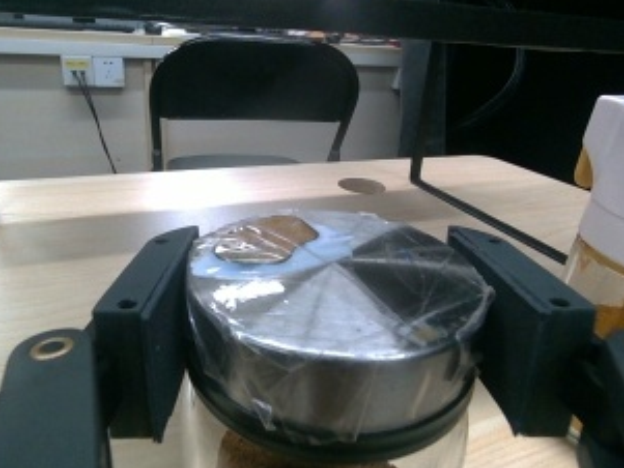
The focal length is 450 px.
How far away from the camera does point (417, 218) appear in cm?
46.0

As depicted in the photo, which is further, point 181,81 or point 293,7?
point 181,81

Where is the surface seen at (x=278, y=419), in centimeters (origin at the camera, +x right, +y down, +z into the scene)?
(-0.5, 2.8, 6.8)

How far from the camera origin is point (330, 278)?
3.32 inches

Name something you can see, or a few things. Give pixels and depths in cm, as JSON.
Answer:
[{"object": "silver lid", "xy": [336, 317], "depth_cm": 7.3}]

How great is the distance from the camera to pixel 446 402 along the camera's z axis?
7.5 centimetres

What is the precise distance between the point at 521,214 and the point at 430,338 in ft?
1.55

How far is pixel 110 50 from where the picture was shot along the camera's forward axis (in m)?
1.30

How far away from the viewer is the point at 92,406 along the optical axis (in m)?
0.05

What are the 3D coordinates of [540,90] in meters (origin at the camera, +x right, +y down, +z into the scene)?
(0.688, -0.437, 1.409)

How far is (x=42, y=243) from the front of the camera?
0.34 m

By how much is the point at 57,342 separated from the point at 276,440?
3.7 cm

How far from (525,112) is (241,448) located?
158.7 centimetres

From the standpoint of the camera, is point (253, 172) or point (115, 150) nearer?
point (253, 172)

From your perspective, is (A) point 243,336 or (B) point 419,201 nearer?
(A) point 243,336

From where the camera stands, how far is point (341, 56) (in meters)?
0.96

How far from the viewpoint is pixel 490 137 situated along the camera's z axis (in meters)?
1.53

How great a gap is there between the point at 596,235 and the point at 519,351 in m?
0.13
